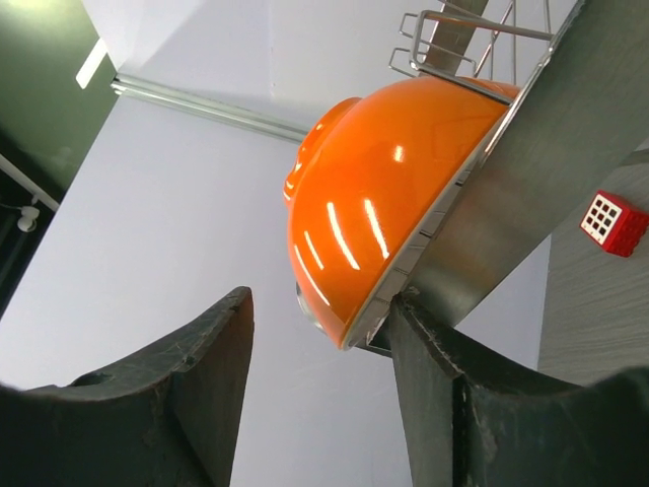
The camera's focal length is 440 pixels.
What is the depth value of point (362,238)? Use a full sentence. Seen from the camera, point (362,238) lies at a depth of 13 cm.
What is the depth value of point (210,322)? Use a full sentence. Seen from the camera, point (210,322) lies at a depth of 11 cm.
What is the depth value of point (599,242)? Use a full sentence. Seen from the camera, point (599,242) lies at a depth of 61 cm.
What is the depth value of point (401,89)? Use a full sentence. Seen from the camera, point (401,89) lies at a depth of 13 cm.
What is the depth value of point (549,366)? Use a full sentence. Seen from the camera, point (549,366) lies at a depth of 71 cm.
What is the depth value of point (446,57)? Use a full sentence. Seen from the camera, point (446,57) lies at a depth of 34 cm.
